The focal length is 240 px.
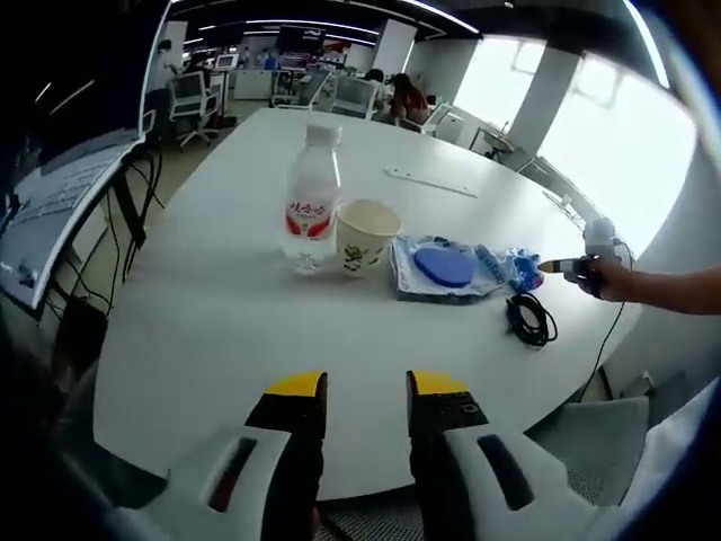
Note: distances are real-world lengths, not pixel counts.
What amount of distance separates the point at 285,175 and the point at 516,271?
476 mm

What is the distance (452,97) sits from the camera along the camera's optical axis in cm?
353.4

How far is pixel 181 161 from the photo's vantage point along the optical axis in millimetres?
1679

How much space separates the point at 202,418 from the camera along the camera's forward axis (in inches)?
5.59

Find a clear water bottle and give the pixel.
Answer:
(312,202)

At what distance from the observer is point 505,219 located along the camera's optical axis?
581 millimetres

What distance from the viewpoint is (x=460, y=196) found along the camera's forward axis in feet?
1.893

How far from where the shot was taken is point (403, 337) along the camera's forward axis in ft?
0.850

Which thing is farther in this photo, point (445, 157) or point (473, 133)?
point (473, 133)

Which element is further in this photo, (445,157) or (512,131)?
(512,131)

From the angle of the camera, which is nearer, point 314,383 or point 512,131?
point 314,383

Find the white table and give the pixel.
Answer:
(225, 304)

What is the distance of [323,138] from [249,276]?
178 mm

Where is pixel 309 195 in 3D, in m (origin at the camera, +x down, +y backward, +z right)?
(-0.066, -0.202, -0.052)

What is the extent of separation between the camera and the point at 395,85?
2040 mm

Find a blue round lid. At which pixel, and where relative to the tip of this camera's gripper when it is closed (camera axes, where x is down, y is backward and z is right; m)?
[446, 266], offset (-0.054, -0.220, 0.122)

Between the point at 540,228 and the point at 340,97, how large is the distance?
92.73 inches

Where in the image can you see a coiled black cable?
(530,319)

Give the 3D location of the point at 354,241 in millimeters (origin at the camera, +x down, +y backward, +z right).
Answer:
(-29, -254, -14)

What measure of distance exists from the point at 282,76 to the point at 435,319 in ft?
13.747

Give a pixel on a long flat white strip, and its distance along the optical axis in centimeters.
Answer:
[427,180], 57.9 centimeters

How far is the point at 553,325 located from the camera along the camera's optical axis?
336 mm

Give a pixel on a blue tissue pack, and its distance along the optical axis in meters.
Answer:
[521, 268], 0.401 meters
